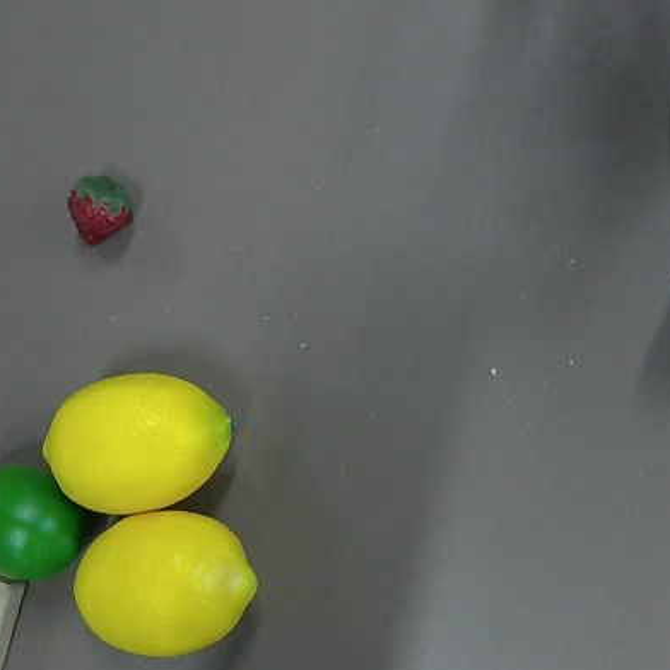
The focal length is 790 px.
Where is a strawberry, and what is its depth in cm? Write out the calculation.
Pixel: (101, 212)
Edge pixels: (85, 176), (113, 233)
Apparent size = √((113 − 85)² + (233 − 176)²) = 64 px
True size ≈ 3.2 cm
Depth = focal length × true size / apparent size = 790 × 3.2 / 64 = 39.5 cm
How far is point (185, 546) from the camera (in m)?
0.355
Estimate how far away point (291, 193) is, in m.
0.417
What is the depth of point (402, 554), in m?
0.389
